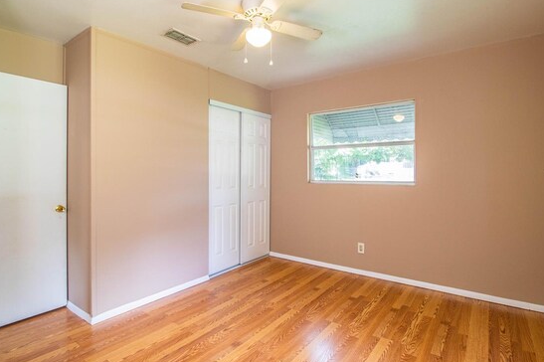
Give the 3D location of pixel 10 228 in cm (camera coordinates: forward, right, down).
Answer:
(236, -212, 38)

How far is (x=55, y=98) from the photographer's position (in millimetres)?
2566

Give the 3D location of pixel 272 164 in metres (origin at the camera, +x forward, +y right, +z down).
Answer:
(4.38, 0.01, -0.25)

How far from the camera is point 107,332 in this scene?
7.63 feet

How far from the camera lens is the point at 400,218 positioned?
3.37 meters

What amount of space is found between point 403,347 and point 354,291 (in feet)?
3.21

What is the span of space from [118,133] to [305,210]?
2.49 m

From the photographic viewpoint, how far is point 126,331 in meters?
2.35

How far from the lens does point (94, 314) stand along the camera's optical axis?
96.4 inches

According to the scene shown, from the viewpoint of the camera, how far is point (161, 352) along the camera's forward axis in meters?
2.09

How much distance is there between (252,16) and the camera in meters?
1.96

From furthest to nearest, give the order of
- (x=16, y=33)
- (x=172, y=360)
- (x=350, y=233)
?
(x=350, y=233) → (x=16, y=33) → (x=172, y=360)

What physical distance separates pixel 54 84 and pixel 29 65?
22 centimetres

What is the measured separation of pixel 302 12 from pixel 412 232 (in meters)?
2.49

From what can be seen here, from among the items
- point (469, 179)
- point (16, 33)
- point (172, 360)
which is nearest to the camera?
point (172, 360)

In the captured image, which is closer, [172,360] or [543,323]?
[172,360]

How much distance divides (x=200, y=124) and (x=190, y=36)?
3.21 ft

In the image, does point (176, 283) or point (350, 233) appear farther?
point (350, 233)

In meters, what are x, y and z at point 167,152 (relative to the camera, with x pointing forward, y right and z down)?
(2.97, -1.06, -0.29)

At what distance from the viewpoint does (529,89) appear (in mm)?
2682

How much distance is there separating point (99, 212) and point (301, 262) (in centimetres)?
263

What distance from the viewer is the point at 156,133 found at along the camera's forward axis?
9.44 ft

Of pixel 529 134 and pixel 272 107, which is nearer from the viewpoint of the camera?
pixel 529 134
